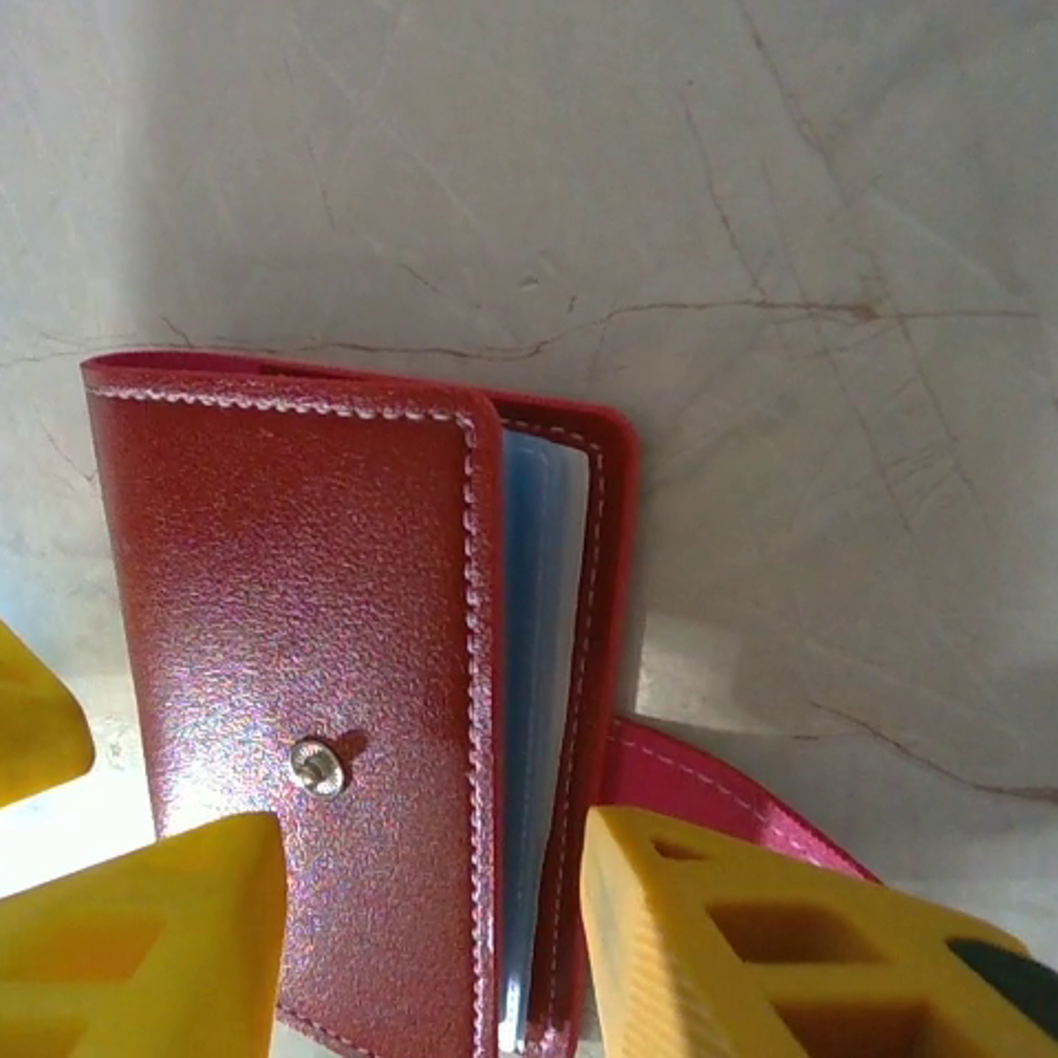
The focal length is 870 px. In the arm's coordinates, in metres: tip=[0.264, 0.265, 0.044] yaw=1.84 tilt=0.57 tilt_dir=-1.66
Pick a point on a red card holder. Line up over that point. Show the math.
Red card holder: pixel (303, 512)
Spot straight below the gripper: (490, 796)
Gap right in the image ≈ -0.025 m
Gap up in the image ≈ 0.033 m
Image right, in the arm's axes = (cos(yaw), sin(yaw)) = (cos(1.84), sin(1.84)) = (-0.266, 0.964)
Image up, in the arm's axes = (-sin(yaw), cos(yaw)) = (-0.964, -0.266)
Move = gap right × image right + gap up × image up = -0.025 × (-0.266, 0.964) + 0.033 × (-0.964, -0.266) = (-0.025, -0.033) m
Target = tip + move = (0.264, 0.265) + (-0.025, -0.033) = (0.239, 0.232) m
Distance to move = √((-0.025)² + (-0.033)²) = 0.041 m
Lined up to begin with (within 0.02 m)? 0.041 ≥ 0.02, so no
